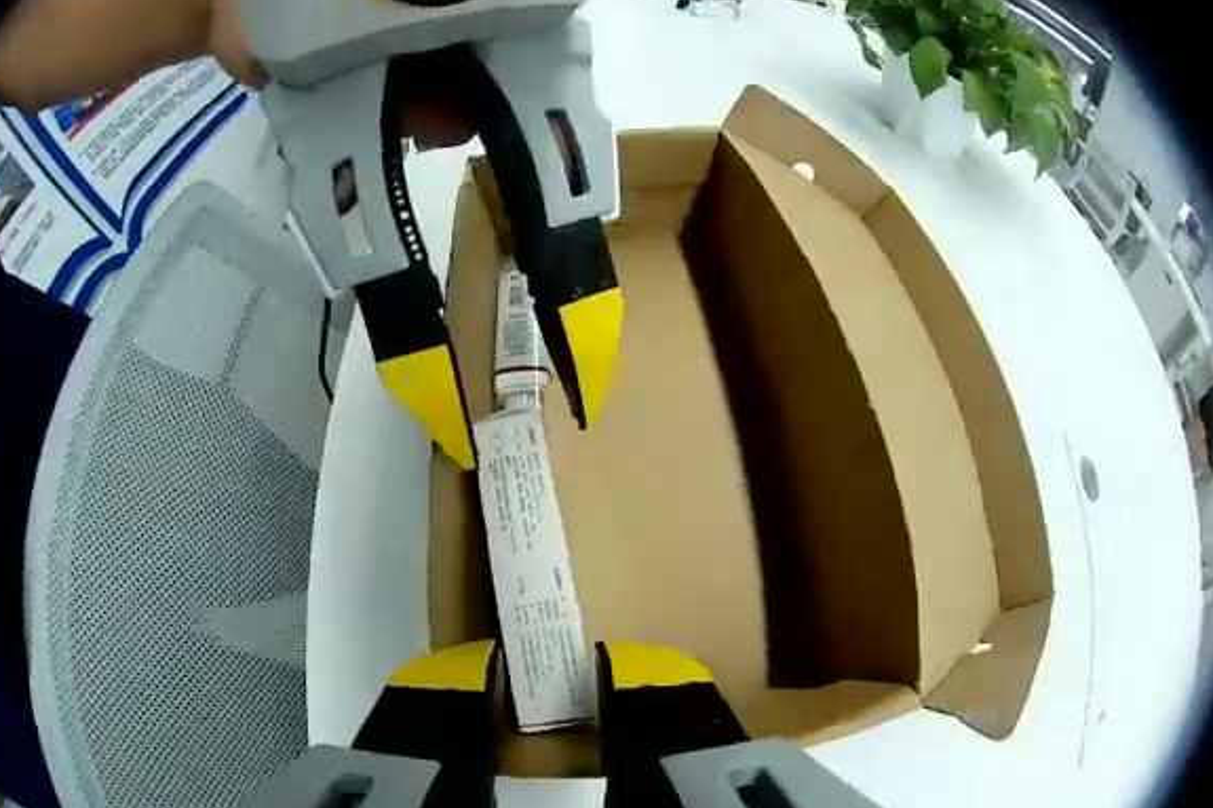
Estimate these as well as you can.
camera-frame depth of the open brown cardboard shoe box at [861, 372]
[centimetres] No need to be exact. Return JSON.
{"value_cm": 13}
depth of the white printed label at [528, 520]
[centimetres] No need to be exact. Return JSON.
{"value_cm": 15}
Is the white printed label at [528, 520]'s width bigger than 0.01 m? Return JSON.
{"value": true}
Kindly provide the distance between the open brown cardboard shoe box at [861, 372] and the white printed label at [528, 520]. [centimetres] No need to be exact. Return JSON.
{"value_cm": 13}
